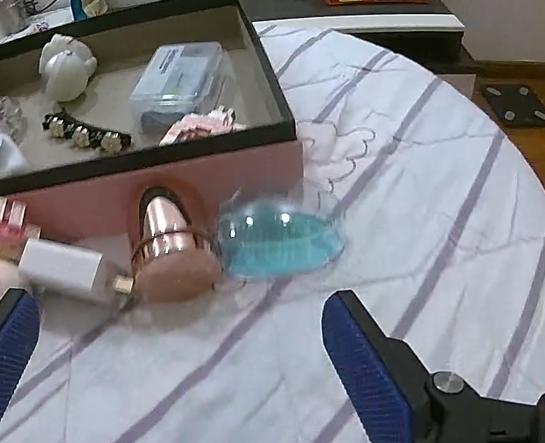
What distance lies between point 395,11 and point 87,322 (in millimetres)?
1213

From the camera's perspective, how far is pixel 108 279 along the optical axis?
211 millimetres

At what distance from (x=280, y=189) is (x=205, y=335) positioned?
96mm

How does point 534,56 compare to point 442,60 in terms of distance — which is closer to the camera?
point 442,60

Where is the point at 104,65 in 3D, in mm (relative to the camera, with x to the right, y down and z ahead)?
(-164, -157, 393)

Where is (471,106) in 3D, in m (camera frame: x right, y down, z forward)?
(0.168, -0.089, 0.325)

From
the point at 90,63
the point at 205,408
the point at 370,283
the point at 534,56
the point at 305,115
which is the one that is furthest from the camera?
the point at 534,56

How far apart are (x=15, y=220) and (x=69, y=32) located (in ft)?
0.813

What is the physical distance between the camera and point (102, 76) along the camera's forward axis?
0.386 metres

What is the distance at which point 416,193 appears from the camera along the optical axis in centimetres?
26.5

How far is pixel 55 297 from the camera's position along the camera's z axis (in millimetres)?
227

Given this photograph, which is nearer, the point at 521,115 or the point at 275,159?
the point at 275,159

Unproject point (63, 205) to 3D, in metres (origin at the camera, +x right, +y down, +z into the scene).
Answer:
(-0.121, -0.008, 0.235)

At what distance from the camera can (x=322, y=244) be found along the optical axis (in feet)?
0.805

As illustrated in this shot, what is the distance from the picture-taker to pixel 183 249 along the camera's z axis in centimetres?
20.6

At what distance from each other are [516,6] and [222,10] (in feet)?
5.045

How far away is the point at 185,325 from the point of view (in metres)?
0.218

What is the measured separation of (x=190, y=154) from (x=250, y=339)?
102mm

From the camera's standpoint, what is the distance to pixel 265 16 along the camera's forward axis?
1.146m

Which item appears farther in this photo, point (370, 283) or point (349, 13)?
point (349, 13)

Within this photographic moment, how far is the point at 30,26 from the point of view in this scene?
3.981 feet

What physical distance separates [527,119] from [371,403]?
5.402ft

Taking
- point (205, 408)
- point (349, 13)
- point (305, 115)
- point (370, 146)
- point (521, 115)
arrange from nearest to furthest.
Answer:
point (205, 408), point (370, 146), point (305, 115), point (349, 13), point (521, 115)
